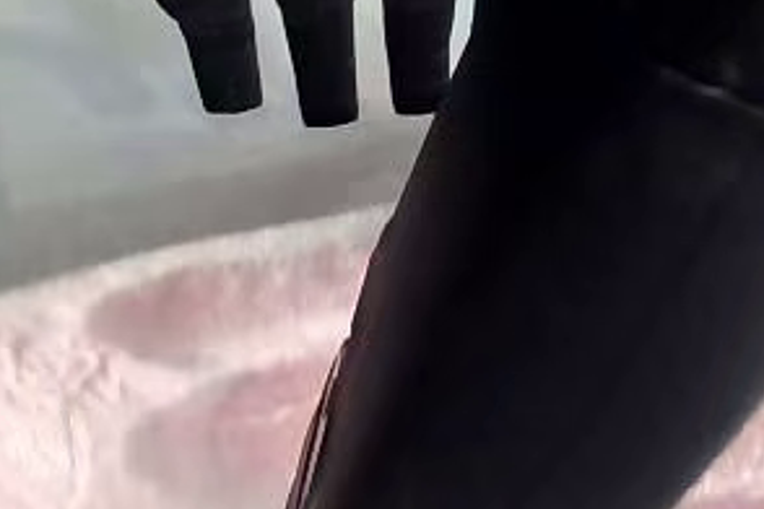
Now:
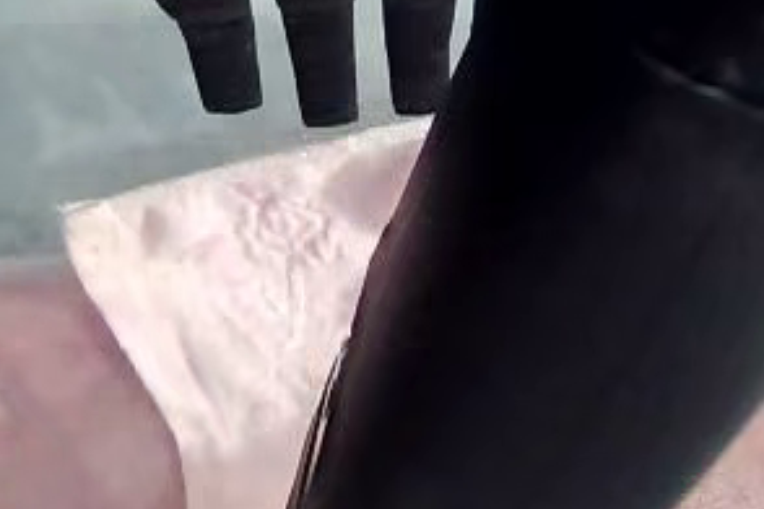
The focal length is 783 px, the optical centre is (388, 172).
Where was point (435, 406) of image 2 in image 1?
on the gripper
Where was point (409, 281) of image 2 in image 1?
on the gripper
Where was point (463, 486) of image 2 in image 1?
on the gripper
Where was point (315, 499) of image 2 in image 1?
on the gripper
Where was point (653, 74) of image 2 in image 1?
on the gripper
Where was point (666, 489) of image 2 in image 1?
on the gripper
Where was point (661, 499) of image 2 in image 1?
on the gripper
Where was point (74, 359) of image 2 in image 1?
out of view
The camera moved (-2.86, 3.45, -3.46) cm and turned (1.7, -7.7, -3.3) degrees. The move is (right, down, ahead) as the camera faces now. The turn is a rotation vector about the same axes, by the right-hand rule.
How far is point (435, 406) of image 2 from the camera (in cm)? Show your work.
Same point in image 1: it moves with the camera, so can't triangulate
Depth ≈ 6.3 cm
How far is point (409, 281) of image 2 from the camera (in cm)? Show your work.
Same point in image 1: it moves with the camera, so can't triangulate
Depth ≈ 6.4 cm
